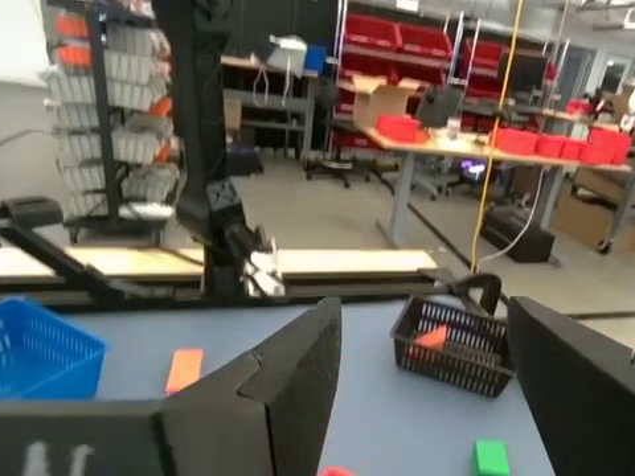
the move, not forward, that aims the claw at the green block? (Unit: cm)
Answer:
The move is 9.4cm right and 27.7cm down.
how far do the fingers have to go forward to get to the green block
(Unit: cm)
Answer:
About 21.5cm along the axis.
